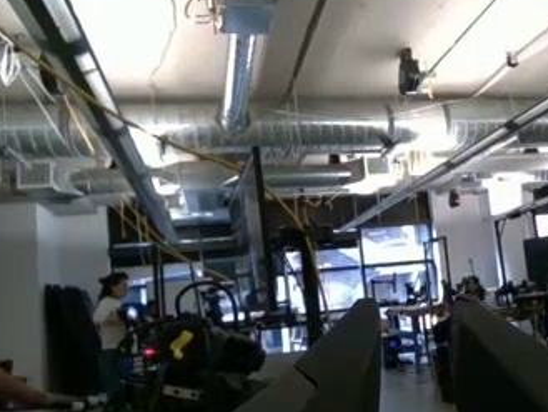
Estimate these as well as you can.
1. How far is the surface at (57, 195) to the surface at (383, 85) in cm? No need to be exact.
Around 318 cm
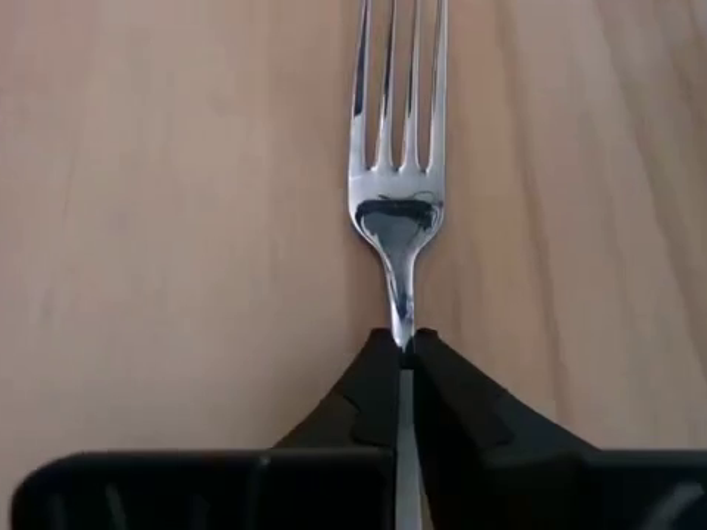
2. How far is the surface at (629, 177) to the surface at (352, 130) in cm? No need to be exact.
Around 8 cm
